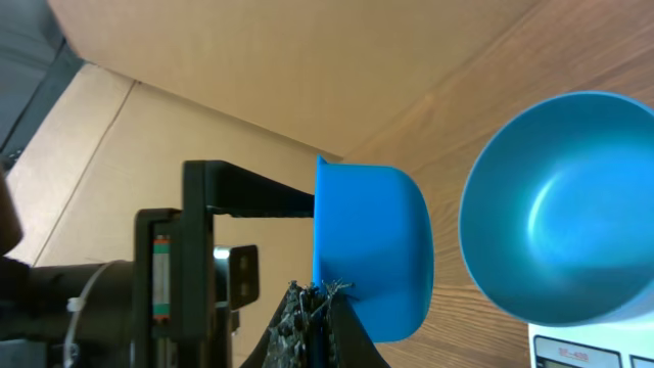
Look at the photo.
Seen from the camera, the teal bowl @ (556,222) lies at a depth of 11.5 inches.
